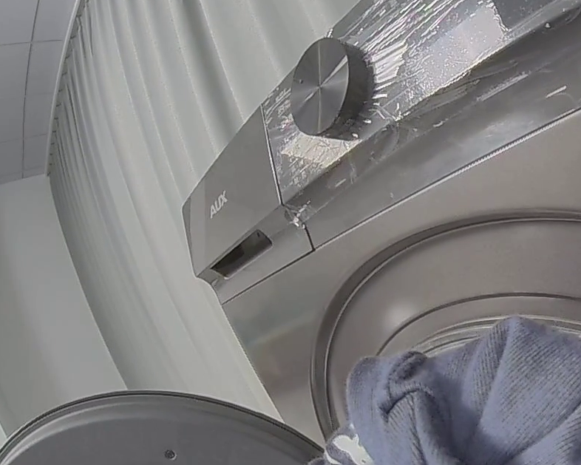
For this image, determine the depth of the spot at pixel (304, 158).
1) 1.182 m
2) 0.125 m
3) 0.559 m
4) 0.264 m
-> 4)
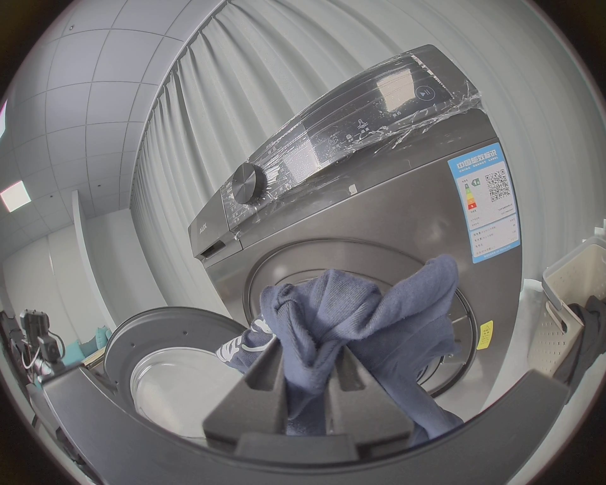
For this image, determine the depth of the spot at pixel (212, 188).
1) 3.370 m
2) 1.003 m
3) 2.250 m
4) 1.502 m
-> 2)
